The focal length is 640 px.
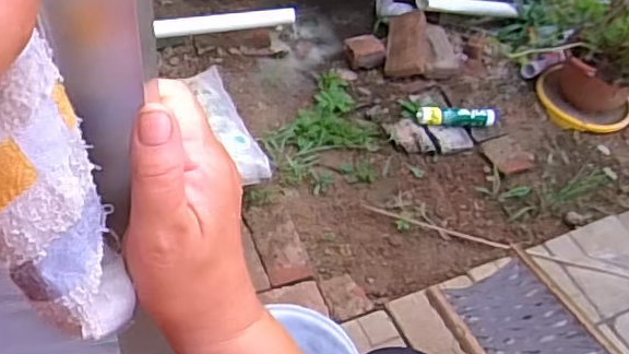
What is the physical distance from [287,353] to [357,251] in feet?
3.87

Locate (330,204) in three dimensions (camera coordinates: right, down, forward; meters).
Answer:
(0.039, 0.069, 1.591)

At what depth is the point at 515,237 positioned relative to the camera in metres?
1.57

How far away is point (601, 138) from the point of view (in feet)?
6.07

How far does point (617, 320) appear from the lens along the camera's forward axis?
143.5cm

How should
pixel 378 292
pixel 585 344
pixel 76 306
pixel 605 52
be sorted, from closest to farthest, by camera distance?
pixel 76 306
pixel 585 344
pixel 378 292
pixel 605 52

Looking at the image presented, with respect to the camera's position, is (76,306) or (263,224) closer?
(76,306)

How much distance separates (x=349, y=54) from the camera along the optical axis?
6.127 ft

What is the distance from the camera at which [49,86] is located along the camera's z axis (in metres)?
0.22

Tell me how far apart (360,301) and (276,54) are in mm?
835

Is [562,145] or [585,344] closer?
[585,344]

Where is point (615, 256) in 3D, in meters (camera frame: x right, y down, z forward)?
(0.696, 0.184, 1.523)

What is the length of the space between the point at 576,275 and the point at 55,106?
1.48 m

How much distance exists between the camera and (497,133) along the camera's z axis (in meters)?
1.77

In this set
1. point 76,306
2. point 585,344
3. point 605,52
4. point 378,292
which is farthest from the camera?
point 605,52

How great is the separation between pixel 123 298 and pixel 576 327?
981mm

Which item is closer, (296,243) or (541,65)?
(296,243)

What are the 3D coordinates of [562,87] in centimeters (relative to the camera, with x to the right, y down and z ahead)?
(71.0, -25.5, 187.3)

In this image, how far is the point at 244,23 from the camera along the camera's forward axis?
191.0cm

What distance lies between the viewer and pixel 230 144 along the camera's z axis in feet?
4.90

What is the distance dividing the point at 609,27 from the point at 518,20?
0.34 m

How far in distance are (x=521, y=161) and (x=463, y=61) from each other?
393mm

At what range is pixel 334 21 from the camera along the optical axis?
203.8 cm
